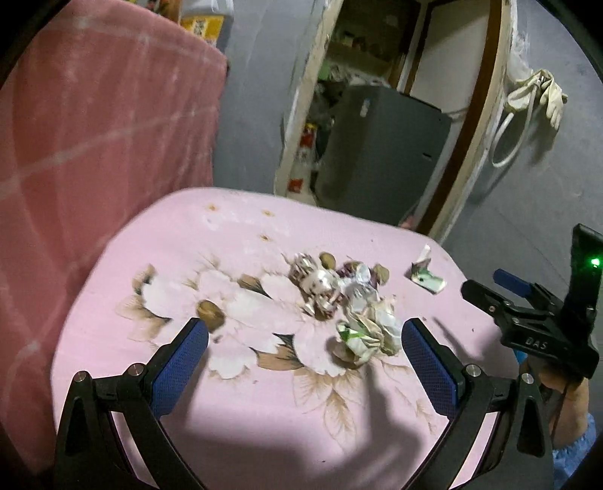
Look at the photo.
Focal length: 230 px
- Pixel x=396, y=148 is how far from the camera?
- ~39.4 inches.
- Looking at this photo, what's the depth of pixel x=355, y=303?
- ~6.6 inches.
- camera to pixel x=430, y=325 distance pls
- ~7.4 inches.
- Which lies at a shorter distance from the camera: pixel x=214, y=322 or pixel x=202, y=364?
- Pixel x=202, y=364.
- Give the depth of pixel x=210, y=339 relative to the camera.
- ~5.1 inches.
